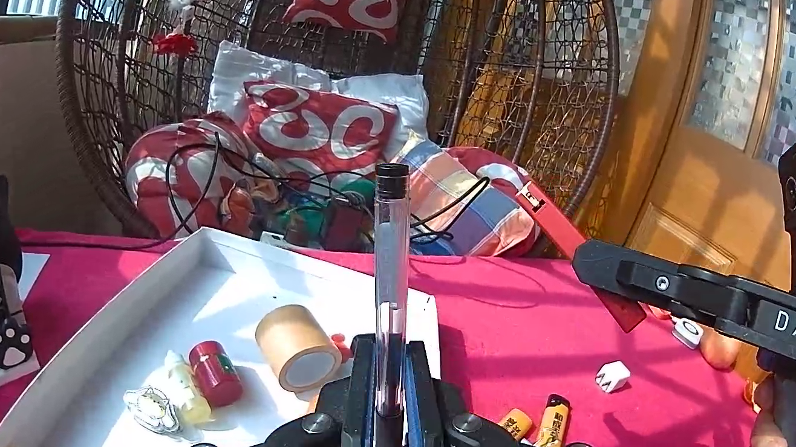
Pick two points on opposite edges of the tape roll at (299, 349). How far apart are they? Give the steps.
Physical size ≈ 4.6 cm
Edge pixels: (270, 367), (322, 328)
Size in the image = √((322 − 270)² + (367 − 328)²) = 65 px
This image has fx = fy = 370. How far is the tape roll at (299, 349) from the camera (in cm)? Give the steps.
Distance from the camera = focal length × physical size ÷ size in the image = 370 × 4.6 ÷ 65 = 26.2 cm
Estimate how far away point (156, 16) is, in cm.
48.3
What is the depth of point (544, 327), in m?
0.436
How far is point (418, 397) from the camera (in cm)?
8.9
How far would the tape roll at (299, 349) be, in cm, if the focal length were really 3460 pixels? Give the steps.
Distance from the camera = focal length × physical size ÷ size in the image = 3460 × 4.6 ÷ 65 = 244.9 cm
